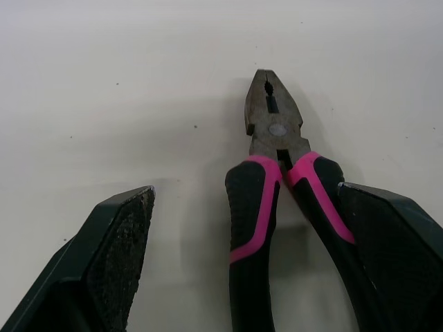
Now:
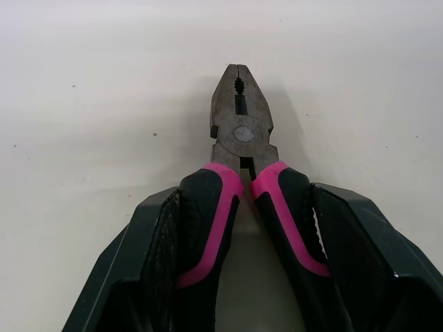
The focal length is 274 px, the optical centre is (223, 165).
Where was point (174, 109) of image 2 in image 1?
[212, 109]
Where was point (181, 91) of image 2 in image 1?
[216, 93]
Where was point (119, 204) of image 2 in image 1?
[174, 192]
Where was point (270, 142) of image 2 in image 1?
[302, 136]
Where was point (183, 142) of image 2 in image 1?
[224, 137]
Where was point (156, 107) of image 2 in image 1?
[195, 107]
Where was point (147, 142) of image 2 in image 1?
[192, 138]
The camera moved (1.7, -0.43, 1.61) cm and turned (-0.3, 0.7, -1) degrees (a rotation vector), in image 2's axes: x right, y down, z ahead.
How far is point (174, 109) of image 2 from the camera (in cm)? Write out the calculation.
Match in image 1: (212, 109)
Lens distortion: small
Corrected for the turn = (212, 109) rotated by (0.3, -0.7, 1) degrees = (210, 107)
Parallax in x = 210 - 174 = 36 px
Pixels from centre = 210 - 223 = -13 px
Depth = (focal length · move right - pixels from centre · move ahead) / parallax = (274 · 1.7 - (-13) · 1.61) / 36 = (465.8 - (-20.93)) / 36 = 486.73 / 36 = 13.5 cm
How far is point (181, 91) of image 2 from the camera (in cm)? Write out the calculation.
Match in image 1: (216, 93)
Lens distortion: small
Corrected for the turn = (216, 93) rotated by (0.3, -0.7, 1) degrees = (214, 91)
Parallax in x = 214 - 181 = 33 px
Pixels from centre = 214 - 223 = -9 px
Depth = (focal length · move right - pixels from centre · move ahead) / parallax = (274 · 1.7 - (-9) · 1.61) / 33 = (465.8 - (-14.49)) / 33 = 480.29 / 33 = 14.6 cm
